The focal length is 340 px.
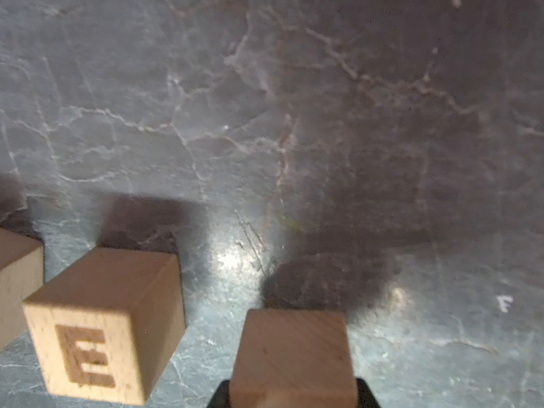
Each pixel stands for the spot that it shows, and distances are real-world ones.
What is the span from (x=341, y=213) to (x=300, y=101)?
3.1 cm

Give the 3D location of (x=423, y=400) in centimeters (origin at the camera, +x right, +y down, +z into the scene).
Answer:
(5.3, 6.4, 11.4)

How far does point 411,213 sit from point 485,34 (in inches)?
1.73

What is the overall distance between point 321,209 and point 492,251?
50mm

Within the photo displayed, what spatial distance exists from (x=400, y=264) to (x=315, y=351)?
0.114ft

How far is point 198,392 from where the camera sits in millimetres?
130

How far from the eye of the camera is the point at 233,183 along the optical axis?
0.329 feet

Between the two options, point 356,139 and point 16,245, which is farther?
point 16,245

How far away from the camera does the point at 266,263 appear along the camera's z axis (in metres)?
0.11

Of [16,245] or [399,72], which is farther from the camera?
[16,245]

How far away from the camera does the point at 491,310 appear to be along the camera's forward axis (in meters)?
0.10

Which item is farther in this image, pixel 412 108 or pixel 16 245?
pixel 16 245

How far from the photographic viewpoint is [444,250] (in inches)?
3.76

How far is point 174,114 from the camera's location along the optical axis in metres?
0.10

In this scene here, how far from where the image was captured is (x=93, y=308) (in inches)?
3.43

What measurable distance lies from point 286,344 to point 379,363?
0.133ft

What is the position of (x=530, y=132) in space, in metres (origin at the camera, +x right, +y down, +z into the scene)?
(0.065, -0.017, 0.082)

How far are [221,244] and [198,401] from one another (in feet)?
0.22

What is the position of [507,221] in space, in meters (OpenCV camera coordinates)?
(0.065, 0.004, 0.090)

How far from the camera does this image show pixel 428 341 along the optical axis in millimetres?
106

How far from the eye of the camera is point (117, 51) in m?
0.09
